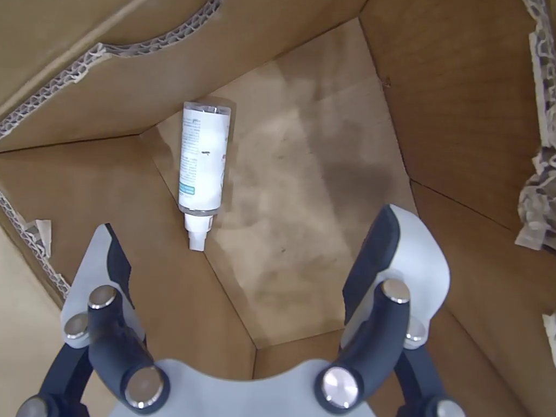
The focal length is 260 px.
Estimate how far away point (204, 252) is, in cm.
29.5
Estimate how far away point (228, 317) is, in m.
0.291
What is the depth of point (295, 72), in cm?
22.1
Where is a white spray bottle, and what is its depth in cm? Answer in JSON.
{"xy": [201, 160], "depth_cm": 22.5}
